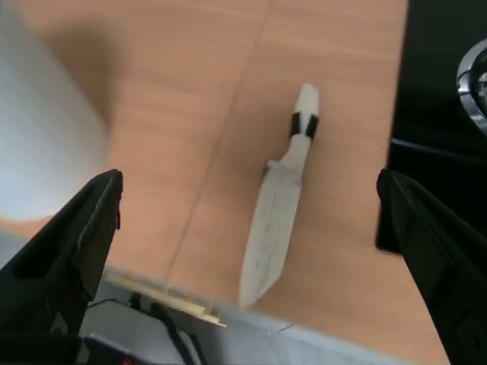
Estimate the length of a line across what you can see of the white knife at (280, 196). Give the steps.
Physical span ≈ 4.0 cm
Edges: (260, 191), (298, 201)
Span in pixels = √((298 - 260)² + (201 - 191)²) = 39 px
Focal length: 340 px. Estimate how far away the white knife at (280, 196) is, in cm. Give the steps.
Depth = focal length · physical span / span in pixels = 340 · 4.0 / 39 = 34.9 cm
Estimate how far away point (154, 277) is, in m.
0.336
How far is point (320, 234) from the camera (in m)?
0.346
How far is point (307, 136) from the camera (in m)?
0.374
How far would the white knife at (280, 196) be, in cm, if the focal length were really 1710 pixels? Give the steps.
Depth = focal length · physical span / span in pixels = 1710 · 4.0 / 39 = 175.4 cm
